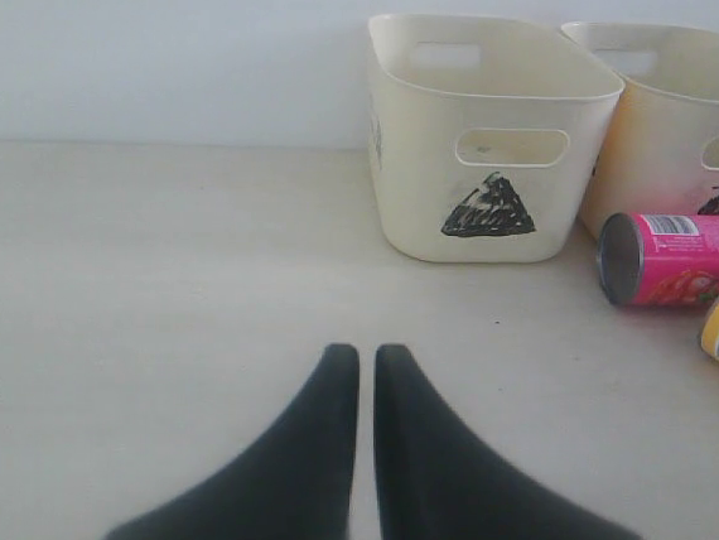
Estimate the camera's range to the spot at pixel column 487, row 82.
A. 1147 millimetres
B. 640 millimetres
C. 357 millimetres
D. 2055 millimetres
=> B. 640 millimetres
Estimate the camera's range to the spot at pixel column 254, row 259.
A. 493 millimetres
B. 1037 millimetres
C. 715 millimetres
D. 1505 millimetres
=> A. 493 millimetres
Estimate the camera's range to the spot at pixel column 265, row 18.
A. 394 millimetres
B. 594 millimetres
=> B. 594 millimetres
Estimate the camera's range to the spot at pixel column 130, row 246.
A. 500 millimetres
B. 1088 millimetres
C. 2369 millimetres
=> A. 500 millimetres
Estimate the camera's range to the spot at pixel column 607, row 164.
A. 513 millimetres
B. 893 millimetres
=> A. 513 millimetres
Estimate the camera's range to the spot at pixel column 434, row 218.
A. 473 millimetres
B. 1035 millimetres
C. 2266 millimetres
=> A. 473 millimetres
